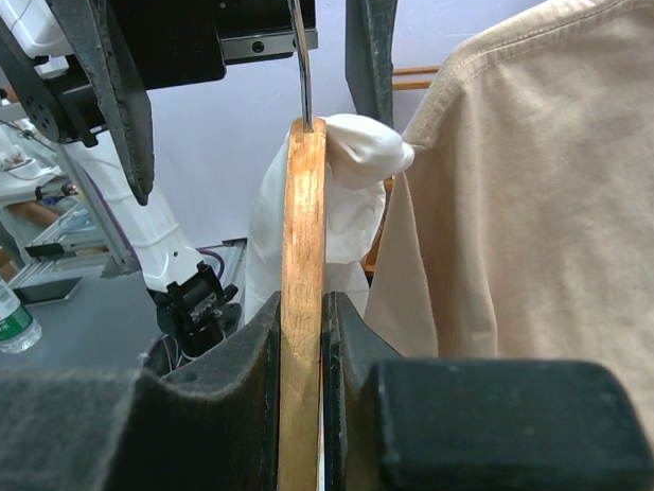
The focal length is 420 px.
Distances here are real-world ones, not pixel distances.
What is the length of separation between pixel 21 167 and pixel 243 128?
3.156 feet

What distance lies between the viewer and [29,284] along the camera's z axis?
89.1 cm

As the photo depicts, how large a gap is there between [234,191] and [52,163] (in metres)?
0.92

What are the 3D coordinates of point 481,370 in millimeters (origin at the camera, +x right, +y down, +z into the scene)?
(13, 10, 34)

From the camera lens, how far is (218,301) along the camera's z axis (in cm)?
59.1

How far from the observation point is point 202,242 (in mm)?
888

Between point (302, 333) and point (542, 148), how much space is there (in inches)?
7.98

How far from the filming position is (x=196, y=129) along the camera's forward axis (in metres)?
0.76

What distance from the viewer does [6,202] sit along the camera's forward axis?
1.28m

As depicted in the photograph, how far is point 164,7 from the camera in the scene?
17.5cm

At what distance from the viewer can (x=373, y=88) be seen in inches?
6.18

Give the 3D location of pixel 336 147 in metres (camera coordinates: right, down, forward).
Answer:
(0.003, -0.031, 0.134)

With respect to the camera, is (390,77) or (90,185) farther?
(90,185)

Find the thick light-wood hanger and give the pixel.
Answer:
(303, 206)

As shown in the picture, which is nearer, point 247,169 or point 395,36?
point 395,36

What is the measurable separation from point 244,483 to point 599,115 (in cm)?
26.5

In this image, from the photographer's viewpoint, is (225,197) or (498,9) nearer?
(498,9)

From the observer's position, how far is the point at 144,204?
154 mm
